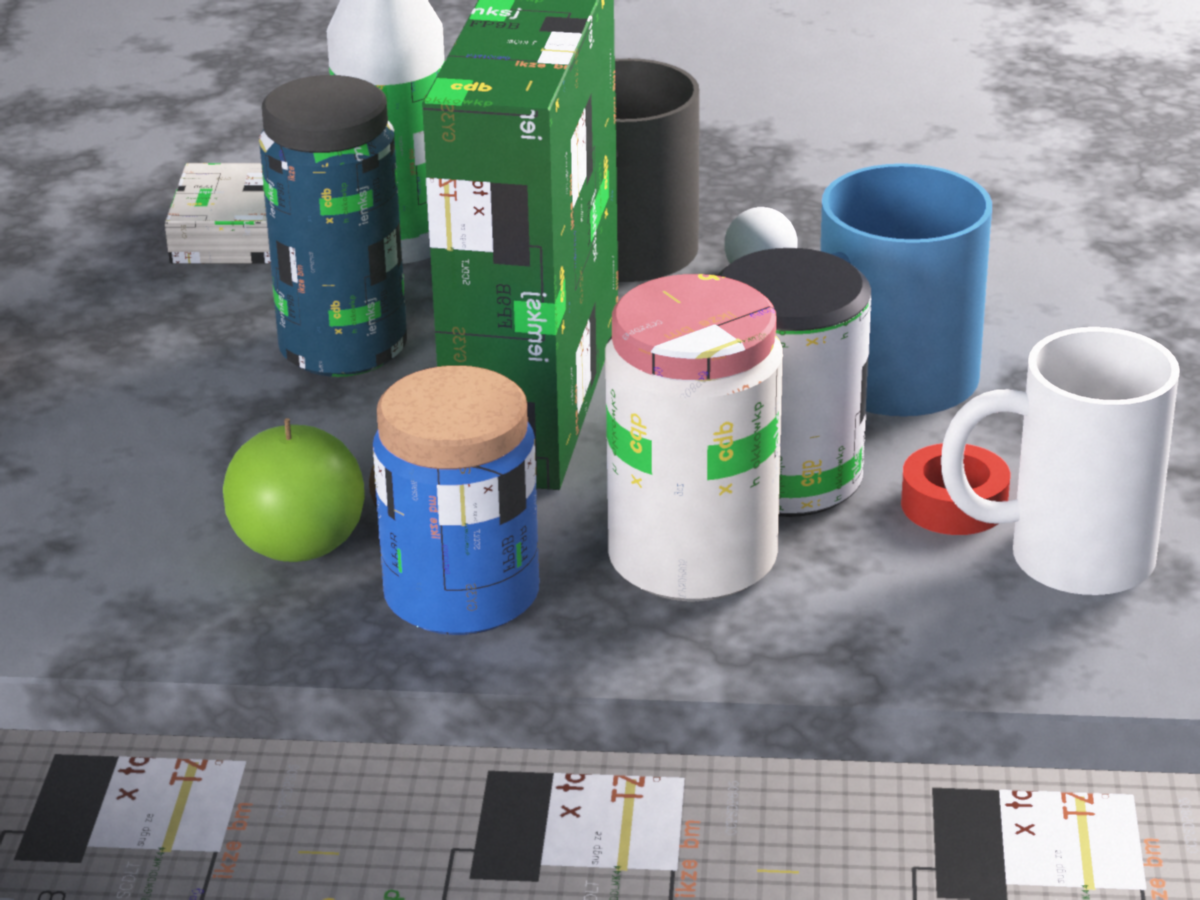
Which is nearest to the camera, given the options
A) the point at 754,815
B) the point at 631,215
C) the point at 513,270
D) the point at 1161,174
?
the point at 513,270

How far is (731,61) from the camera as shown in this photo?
67.06 inches

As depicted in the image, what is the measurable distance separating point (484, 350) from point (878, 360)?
20.7 cm

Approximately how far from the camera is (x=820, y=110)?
1641 mm

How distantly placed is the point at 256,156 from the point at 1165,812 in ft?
3.699

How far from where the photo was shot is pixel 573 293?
4.207ft

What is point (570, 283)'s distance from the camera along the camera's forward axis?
1272 mm

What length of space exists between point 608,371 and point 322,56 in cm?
61.5

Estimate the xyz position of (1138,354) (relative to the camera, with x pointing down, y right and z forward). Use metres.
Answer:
(-0.043, 0.244, 1.209)

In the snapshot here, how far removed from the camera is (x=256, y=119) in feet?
5.391

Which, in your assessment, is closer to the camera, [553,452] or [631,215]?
[553,452]

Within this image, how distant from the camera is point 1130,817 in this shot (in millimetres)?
2328

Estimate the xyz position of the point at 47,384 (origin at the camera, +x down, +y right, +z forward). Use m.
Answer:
(-0.034, -0.287, 1.383)

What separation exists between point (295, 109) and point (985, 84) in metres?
0.528

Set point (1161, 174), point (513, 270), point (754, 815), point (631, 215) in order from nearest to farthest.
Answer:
point (513, 270)
point (631, 215)
point (1161, 174)
point (754, 815)

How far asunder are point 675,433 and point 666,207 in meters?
0.313

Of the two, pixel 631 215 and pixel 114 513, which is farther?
pixel 631 215

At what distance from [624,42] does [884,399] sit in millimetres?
475

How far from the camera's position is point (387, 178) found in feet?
4.388

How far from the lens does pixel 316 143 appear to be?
1.308 metres

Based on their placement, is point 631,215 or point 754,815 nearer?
point 631,215

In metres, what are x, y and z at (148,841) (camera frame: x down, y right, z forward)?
(0.341, -0.393, 2.321)

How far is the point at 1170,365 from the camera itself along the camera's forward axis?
118.7 centimetres
